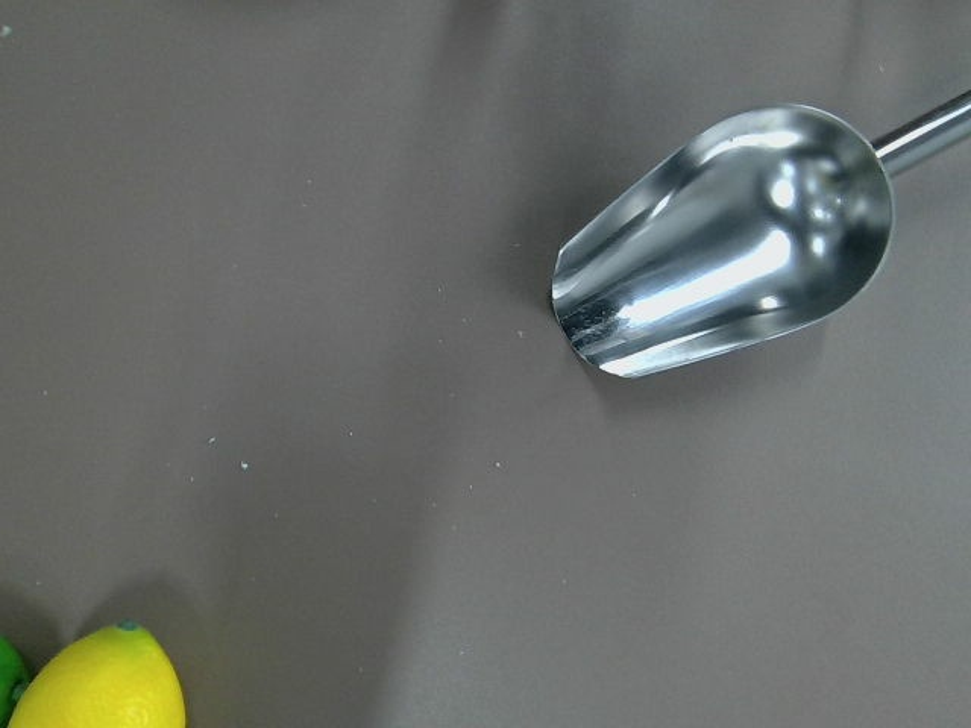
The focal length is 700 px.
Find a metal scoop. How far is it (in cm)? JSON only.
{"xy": [729, 279], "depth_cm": 32.2}
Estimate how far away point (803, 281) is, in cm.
31.8
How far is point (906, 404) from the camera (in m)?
0.334
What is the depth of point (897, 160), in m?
0.303
